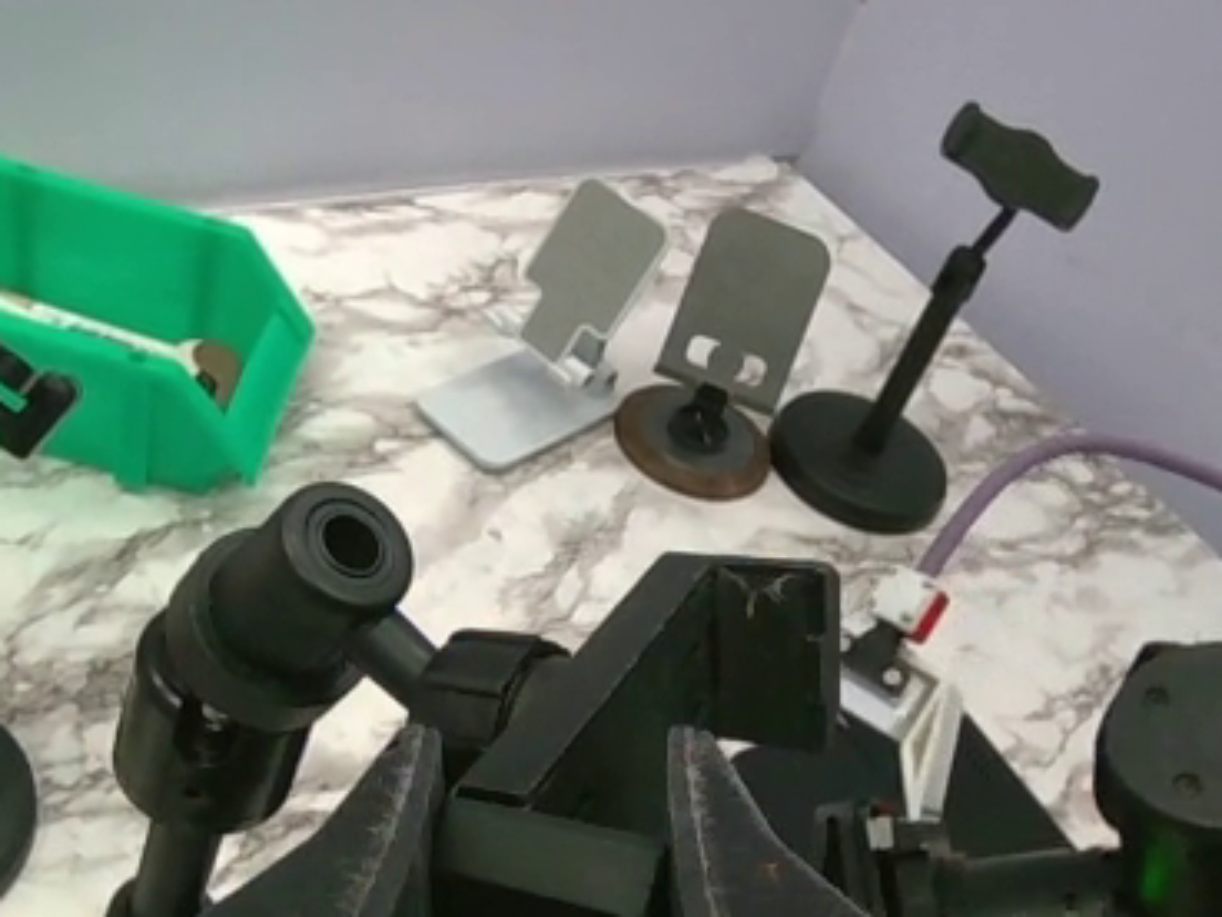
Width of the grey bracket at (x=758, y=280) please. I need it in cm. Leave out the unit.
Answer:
6.5
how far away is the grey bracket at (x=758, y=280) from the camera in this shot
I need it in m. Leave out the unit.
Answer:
0.687
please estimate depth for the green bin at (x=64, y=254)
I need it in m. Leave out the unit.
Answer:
0.638
